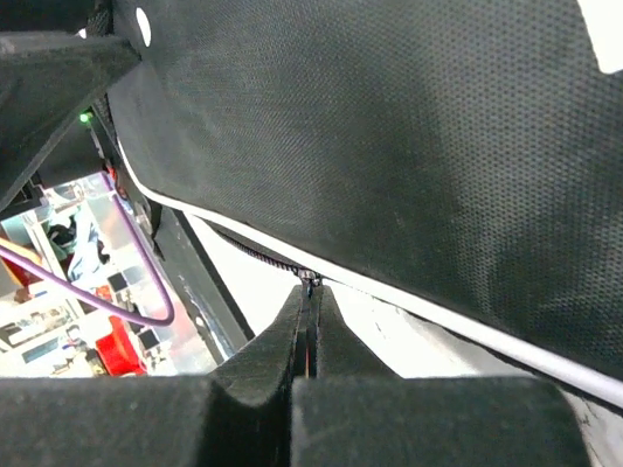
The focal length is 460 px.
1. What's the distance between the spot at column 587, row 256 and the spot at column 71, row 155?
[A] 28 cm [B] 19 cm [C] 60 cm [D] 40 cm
D
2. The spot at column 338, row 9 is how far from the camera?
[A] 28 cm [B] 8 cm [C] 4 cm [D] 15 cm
B
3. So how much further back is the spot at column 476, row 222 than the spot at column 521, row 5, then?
2 cm.
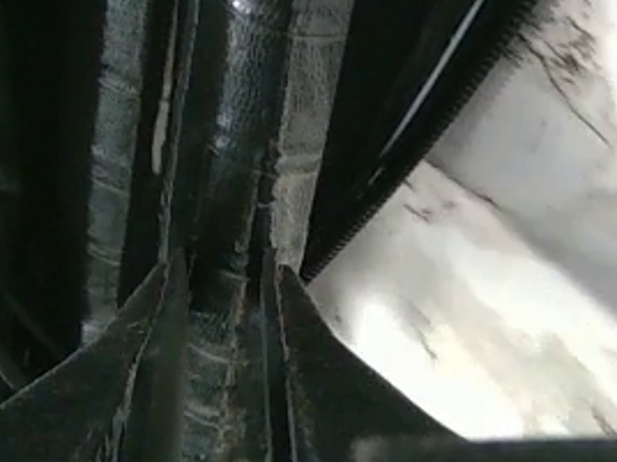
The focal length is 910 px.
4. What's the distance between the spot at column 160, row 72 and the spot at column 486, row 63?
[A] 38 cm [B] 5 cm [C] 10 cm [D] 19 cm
B
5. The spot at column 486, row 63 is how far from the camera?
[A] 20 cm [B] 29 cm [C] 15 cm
C
